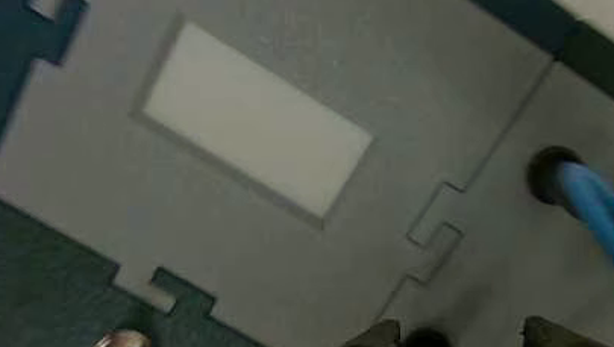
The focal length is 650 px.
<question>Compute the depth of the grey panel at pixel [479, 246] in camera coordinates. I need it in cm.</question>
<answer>approx. 15.2 centimetres</answer>
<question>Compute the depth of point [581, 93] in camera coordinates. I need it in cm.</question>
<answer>approx. 13.9 centimetres</answer>
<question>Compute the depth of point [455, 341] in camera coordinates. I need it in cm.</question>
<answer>approx. 15.9 centimetres</answer>
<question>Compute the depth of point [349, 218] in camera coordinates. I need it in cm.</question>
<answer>approx. 15.7 centimetres</answer>
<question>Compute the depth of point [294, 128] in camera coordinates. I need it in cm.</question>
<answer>approx. 15.4 centimetres</answer>
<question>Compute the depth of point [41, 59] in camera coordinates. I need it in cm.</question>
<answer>approx. 16.1 centimetres</answer>
